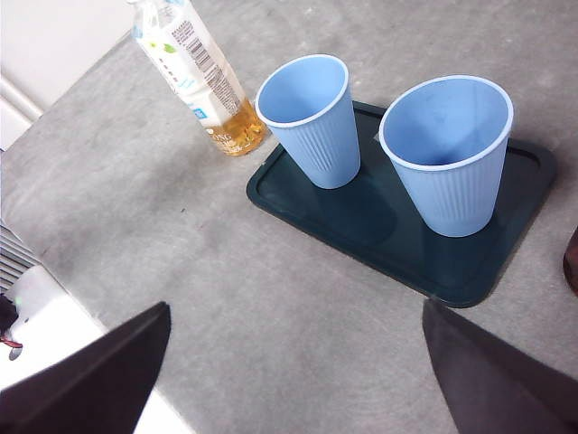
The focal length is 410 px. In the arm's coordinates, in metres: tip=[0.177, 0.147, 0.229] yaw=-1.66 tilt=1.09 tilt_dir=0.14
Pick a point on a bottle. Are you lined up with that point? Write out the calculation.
Bottle: pixel (169, 31)
Where the gripper would land if lowered vertically: below the image
Offset right in the image ≈ -0.126 m
Offset up in the image ≈ 0.288 m
Image right, in the arm's axes = (cos(yaw), sin(yaw)) = (cos(-1.66), sin(-1.66)) = (-0.089, -0.996)
Image up, in the arm's axes = (-sin(yaw), cos(yaw)) = (0.996, -0.089)
Move = offset right · image right + offset up · image up = -0.126 · (-0.089, -0.996) + 0.288 · (0.996, -0.089) = (0.298, 0.100) m
Target = tip + move = (0.177, 0.147) + (0.298, 0.100) = (0.475, 0.247) m
Length of the move = √(0.298² + 0.100²) = 0.314 m
Lined up (within 0.02 m)? 0.314 ≥ 0.02, so no
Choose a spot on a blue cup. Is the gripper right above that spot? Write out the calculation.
Blue cup: pixel (303, 104)
Where the gripper would land if lowered vertically: below the image
Offset right in the image ≈ -0.043 m
Offset up in the image ≈ 0.269 m
Image right, in the arm's axes = (cos(yaw), sin(yaw)) = (cos(-1.66), sin(-1.66)) = (-0.089, -0.996)
Image up, in the arm's axes = (-sin(yaw), cos(yaw)) = (0.996, -0.089)
Move = offset right · image right + offset up · image up = -0.043 · (-0.089, -0.996) + 0.269 · (0.996, -0.089) = (0.272, 0.019) m
Target = tip + move = (0.177, 0.147) + (0.272, 0.019) = (0.449, 0.166) m
Length of the move = √(0.272² + 0.019²) = 0.273 m
Lined up (within 0.02 m)? 0.273 ≥ 0.02, so no
